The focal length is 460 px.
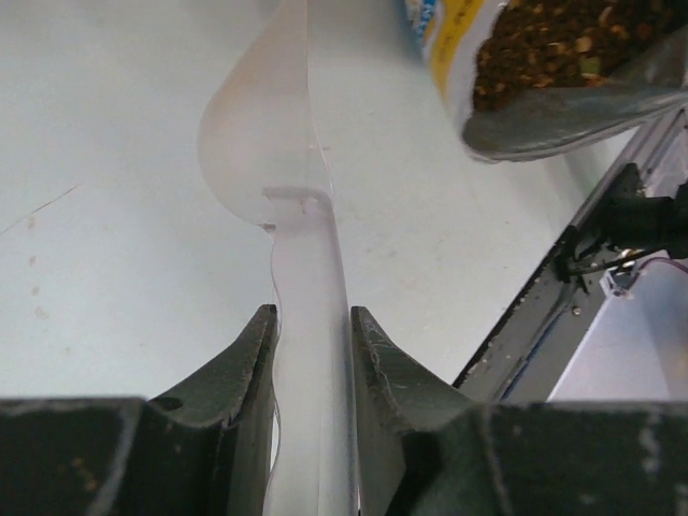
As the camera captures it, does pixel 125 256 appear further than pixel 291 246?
Yes

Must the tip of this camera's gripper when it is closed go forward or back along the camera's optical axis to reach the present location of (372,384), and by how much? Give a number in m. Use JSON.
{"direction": "back", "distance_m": 0.060}

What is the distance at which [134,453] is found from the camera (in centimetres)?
3.8

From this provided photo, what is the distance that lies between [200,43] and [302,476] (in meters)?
0.263

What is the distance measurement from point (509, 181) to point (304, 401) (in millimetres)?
415

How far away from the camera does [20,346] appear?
0.228 metres

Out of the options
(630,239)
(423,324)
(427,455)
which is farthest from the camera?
(630,239)

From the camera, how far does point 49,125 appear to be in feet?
0.768

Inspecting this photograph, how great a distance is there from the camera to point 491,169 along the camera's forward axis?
1.509 ft

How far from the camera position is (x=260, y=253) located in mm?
309

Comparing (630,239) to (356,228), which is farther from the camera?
(630,239)

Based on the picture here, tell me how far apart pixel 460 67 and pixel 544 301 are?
0.343m

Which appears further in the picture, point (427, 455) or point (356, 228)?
point (356, 228)

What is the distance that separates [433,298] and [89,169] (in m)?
0.288

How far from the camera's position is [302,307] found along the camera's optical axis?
138 millimetres

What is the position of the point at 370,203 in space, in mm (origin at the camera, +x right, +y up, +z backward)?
(20, 43, -366)

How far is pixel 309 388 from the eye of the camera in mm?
125

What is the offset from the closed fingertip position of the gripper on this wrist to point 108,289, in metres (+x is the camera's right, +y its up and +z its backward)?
(-0.124, 0.000, -0.103)

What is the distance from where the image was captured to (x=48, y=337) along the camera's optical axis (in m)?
0.235

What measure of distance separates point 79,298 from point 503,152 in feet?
0.855

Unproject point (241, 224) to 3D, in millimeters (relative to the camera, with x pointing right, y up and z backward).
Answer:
(-67, 22, -300)

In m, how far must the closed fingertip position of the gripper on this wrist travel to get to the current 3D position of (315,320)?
0.014

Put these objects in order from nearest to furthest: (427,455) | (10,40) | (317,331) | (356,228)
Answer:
(427,455) < (317,331) < (10,40) < (356,228)

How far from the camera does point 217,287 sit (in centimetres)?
29.1

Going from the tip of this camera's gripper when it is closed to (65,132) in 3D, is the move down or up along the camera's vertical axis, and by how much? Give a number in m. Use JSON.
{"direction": "up", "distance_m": 0.085}

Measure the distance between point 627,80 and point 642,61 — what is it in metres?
0.014

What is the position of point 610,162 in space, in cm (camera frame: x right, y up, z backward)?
(34.6, 12.4, -61.2)
